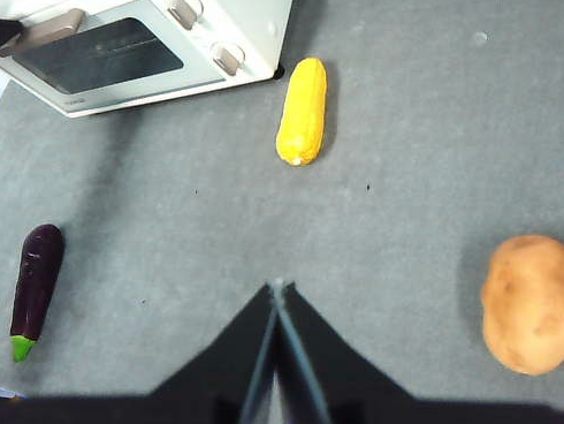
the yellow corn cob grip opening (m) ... 0.04
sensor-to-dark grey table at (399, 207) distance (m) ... 0.47
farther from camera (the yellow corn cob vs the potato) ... yellow corn cob
